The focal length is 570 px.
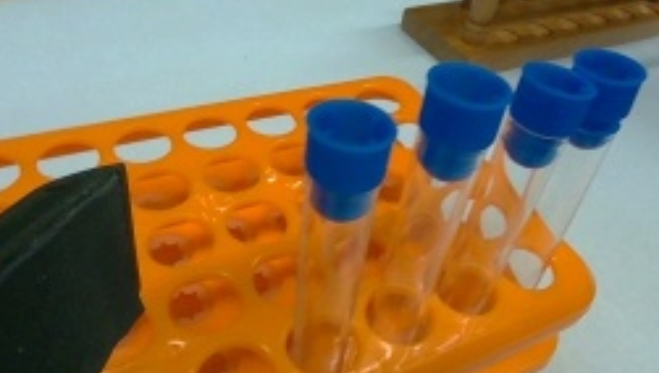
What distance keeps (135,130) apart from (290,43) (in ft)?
0.562

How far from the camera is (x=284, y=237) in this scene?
0.167m

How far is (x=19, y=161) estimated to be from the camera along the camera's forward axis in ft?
0.589

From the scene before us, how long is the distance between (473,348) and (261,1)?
29.9 cm

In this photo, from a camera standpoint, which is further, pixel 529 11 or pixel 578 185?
pixel 529 11

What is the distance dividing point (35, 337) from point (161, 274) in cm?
8.8

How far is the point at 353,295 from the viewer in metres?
0.129

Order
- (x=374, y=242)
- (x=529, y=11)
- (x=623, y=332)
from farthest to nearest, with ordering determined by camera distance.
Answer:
(x=529, y=11)
(x=623, y=332)
(x=374, y=242)

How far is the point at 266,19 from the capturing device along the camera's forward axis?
0.366 meters

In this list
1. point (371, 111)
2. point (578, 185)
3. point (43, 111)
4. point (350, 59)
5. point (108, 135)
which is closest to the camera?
point (371, 111)

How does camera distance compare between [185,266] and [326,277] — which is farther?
[185,266]

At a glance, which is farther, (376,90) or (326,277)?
(376,90)

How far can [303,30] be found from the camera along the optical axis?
36.1 cm

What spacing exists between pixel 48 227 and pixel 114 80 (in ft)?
0.817

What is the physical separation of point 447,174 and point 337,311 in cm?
4.1

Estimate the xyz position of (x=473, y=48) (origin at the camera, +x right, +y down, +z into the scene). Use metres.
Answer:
(0.088, -0.083, 0.338)

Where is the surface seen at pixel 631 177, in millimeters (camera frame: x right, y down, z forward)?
(156, -5, 286)

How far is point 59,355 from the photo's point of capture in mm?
72

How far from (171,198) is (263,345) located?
63 mm

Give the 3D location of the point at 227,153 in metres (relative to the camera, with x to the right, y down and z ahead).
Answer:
(-0.034, -0.011, 0.191)

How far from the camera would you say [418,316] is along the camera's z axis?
0.475ft

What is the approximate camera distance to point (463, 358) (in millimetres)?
149

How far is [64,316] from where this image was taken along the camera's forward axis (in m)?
0.073
